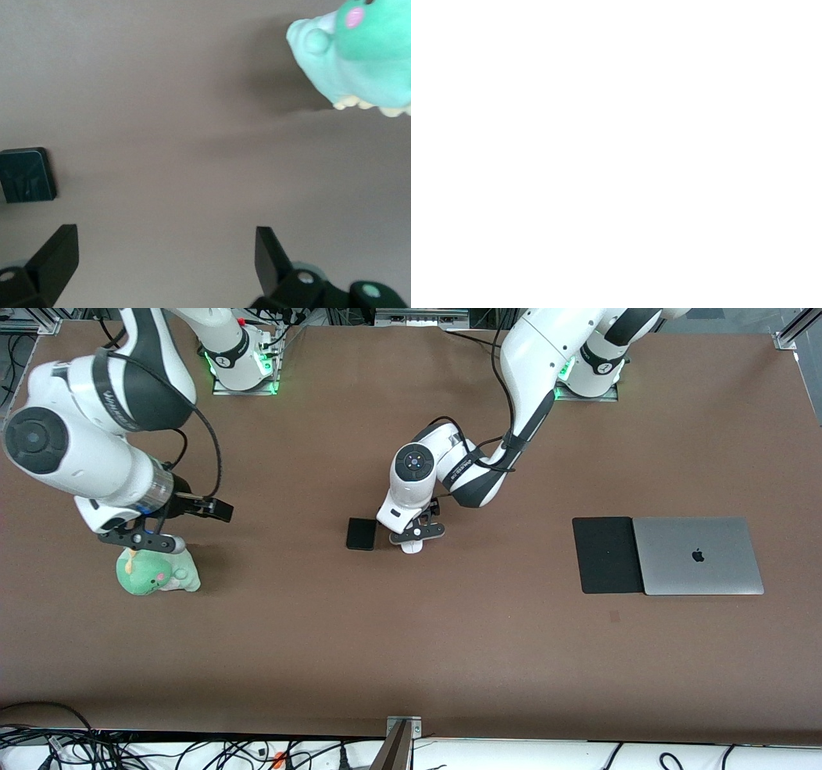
How far across, left or right, is the plush at <374, 41> from the jaws?
0.168 m to the right, roughly.
how far is the plush at <374, 41> in front of gripper along the direction its pointing
About 0.101 m, forward only.
